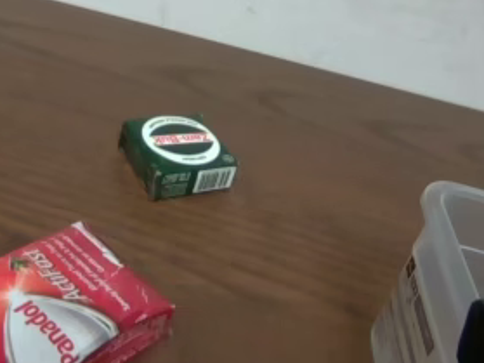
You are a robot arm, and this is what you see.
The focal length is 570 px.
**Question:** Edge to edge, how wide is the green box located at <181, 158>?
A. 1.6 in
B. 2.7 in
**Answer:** B.

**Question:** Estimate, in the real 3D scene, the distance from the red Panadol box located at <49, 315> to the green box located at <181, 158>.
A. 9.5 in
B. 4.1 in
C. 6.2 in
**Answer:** C.

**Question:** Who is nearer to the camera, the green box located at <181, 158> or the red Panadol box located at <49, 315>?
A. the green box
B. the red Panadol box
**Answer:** B.

